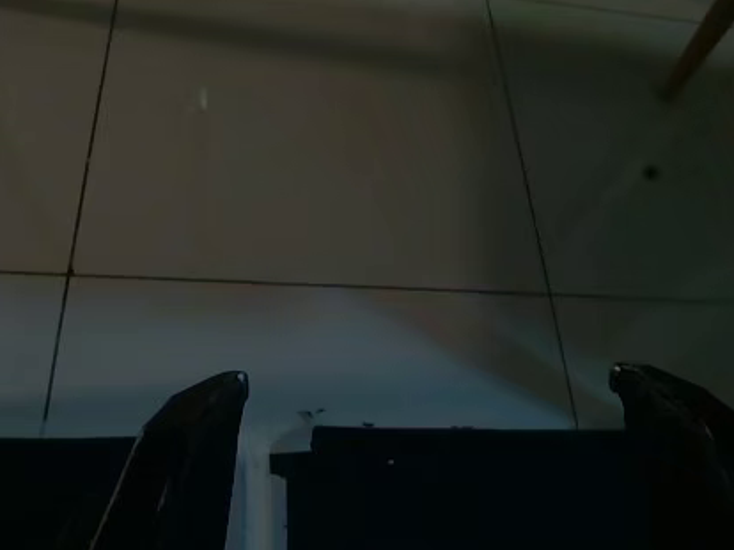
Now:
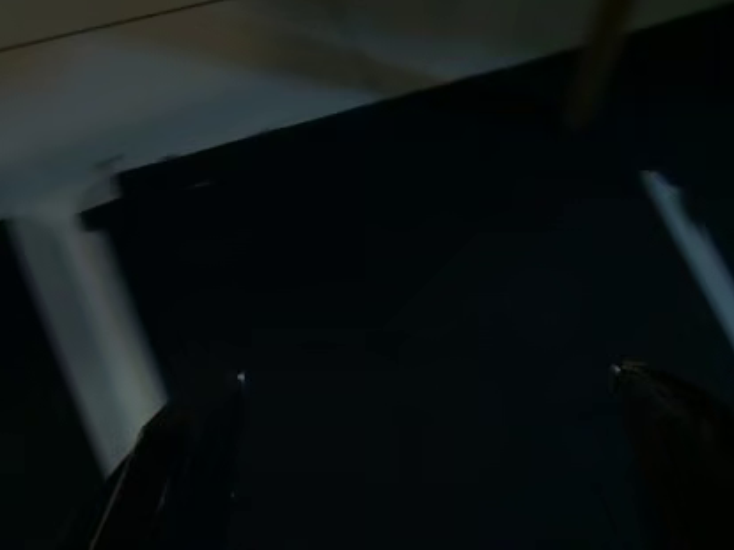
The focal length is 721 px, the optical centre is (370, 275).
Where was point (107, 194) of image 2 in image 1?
[304, 443]
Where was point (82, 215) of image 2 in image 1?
[271, 457]
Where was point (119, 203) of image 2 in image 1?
[309, 455]
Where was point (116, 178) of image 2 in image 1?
[314, 430]
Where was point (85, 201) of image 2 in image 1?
[280, 444]
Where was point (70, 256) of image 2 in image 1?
[250, 494]
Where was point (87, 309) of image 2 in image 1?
out of view
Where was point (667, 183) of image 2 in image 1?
out of view
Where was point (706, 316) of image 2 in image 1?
out of view
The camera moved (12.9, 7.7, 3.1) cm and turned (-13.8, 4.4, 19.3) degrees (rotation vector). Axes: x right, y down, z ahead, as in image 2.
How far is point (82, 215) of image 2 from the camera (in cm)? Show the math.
Same point in image 1: (271, 457)
Lens distortion: small
With the camera's turn undone = (271, 457) rotated by (13.8, -4.4, -19.3) degrees = (255, 314)
Parallax in x = 255 − 82 = 173 px
Pixels from centre = 255 − 370 = -115 px
Depth = (focal length × move right − pixels from centre × move ahead) / parallax = (721 × 12.9 − (-115) × 3.1) / 173 = (9300.9 − (-356.5)) / 173 = 9657.4 / 173 = 55.8 cm
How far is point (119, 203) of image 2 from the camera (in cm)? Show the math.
Same point in image 1: (309, 455)
Lens distortion: small
With the camera's turn undone = (309, 455) rotated by (13.8, -4.4, -19.3) degrees = (289, 300)
Parallax in x = 289 − 119 = 170 px
Pixels from centre = 289 − 370 = -81 px
Depth = (focal length × move right − pixels from centre × move ahead) / parallax = (721 × 12.9 − (-81) × 3.1) / 170 = (9300.9 − (-251.1)) / 170 = 9552 / 170 = 56.2 cm
